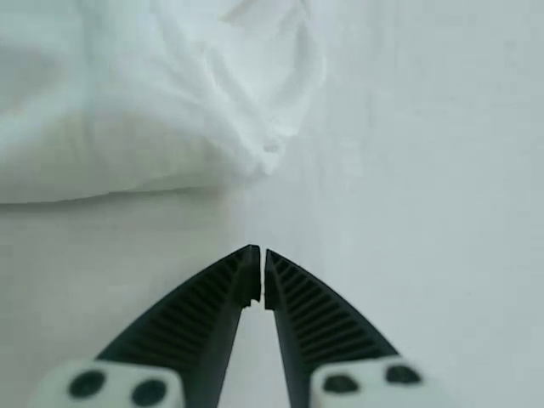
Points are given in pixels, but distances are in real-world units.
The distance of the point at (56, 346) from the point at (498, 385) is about 19 cm.
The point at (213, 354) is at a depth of 9 cm.
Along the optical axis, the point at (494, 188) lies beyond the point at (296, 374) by 7 cm.
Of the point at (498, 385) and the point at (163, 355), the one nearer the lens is the point at (163, 355).
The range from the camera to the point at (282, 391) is 16 cm.
